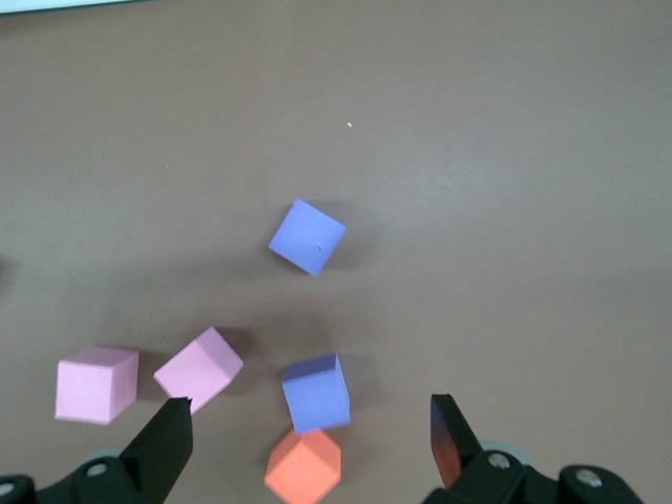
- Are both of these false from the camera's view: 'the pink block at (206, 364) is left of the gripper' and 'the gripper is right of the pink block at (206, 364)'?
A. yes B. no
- B.
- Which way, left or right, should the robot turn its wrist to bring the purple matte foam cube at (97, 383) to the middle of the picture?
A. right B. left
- B.
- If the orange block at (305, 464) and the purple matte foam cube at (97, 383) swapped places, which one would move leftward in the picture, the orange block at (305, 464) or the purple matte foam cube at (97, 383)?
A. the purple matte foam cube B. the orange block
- B.
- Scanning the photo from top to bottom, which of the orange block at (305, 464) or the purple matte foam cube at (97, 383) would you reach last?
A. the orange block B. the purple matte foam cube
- A.
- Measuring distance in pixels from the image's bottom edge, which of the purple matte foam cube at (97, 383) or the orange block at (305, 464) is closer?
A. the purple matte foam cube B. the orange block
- B.
